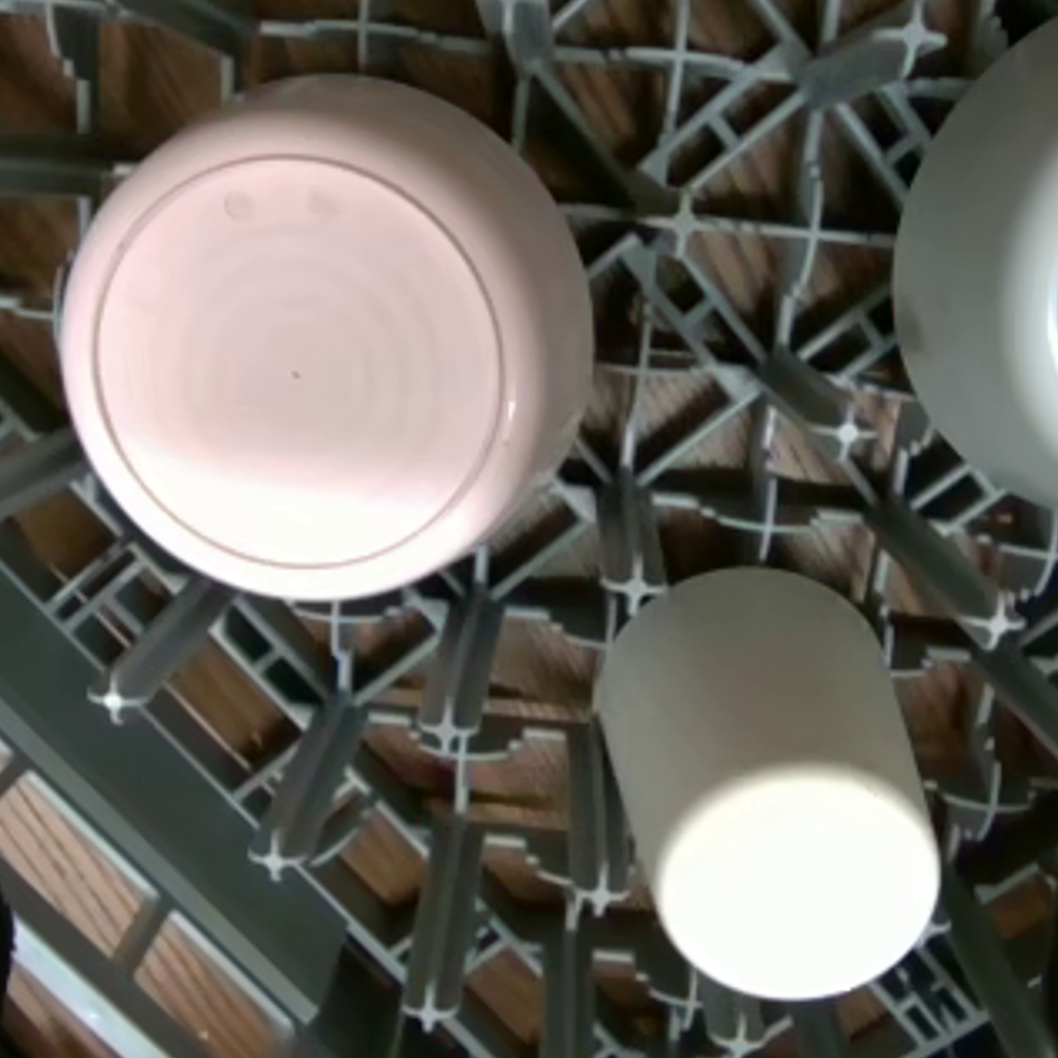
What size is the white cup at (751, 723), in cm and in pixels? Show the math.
Real size ~ 9.8 cm
Edge pixels: (707, 578), (833, 991)
Size in the image = sqrt((833 - 707)**2 + (991 - 578)**2) = 432 px
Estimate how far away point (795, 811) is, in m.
0.210
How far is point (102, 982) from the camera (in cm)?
25.5
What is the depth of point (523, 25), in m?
0.234
